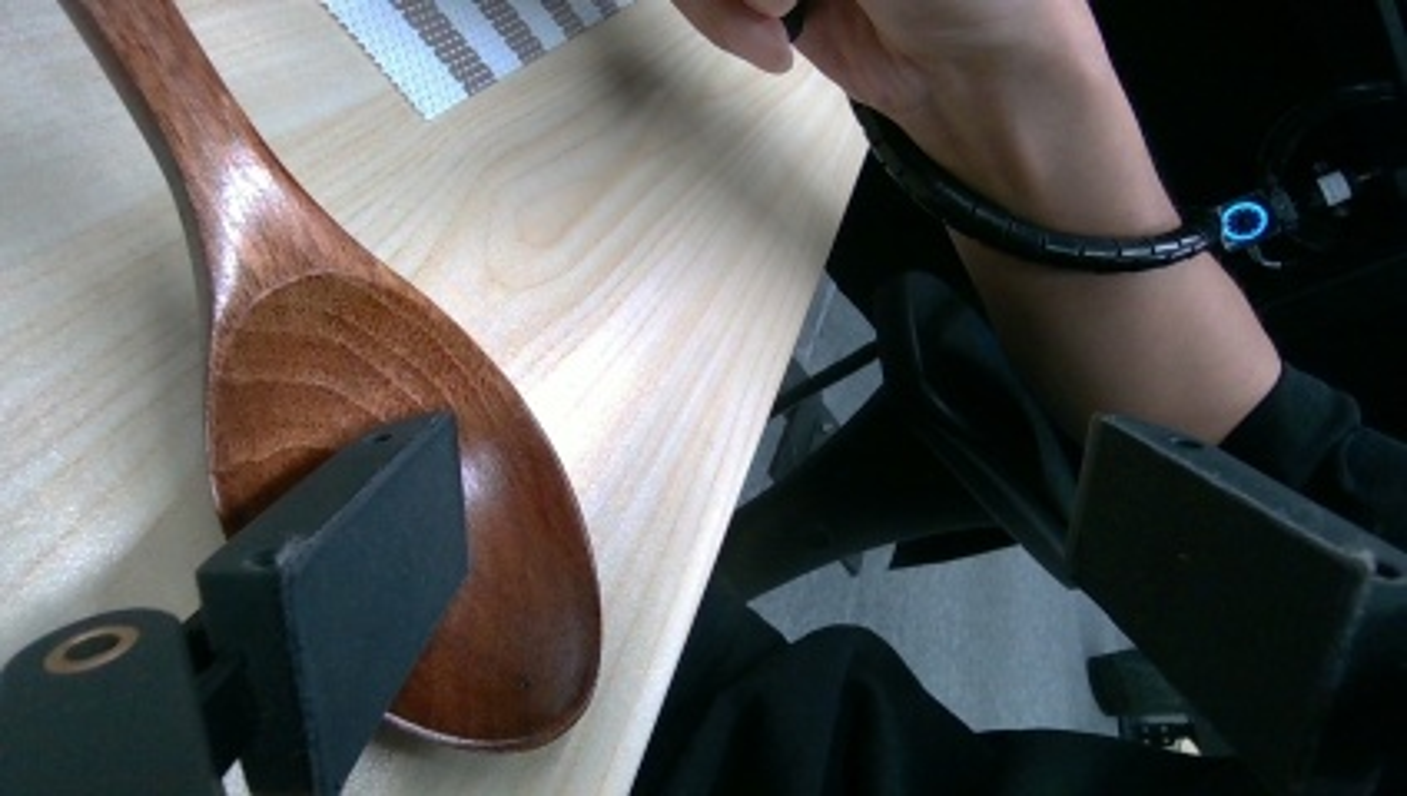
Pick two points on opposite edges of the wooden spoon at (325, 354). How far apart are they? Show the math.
Physical size ≈ 2.8 cm
Endpoints: (210, 458), (405, 284)
Size in the image = √((405 − 210)² + (458 − 284)²) = 261 px
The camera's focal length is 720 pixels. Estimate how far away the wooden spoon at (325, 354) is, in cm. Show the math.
Distance from the camera = focal length × physical size ÷ size in the image = 720 × 2.8 ÷ 261 = 7.7 cm
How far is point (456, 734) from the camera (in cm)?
7.9
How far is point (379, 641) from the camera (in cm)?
6.7
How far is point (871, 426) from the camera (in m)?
0.35
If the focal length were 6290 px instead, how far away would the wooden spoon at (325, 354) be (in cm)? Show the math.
Distance from the camera = focal length × physical size ÷ size in the image = 6290 × 2.8 ÷ 261 = 67.5 cm
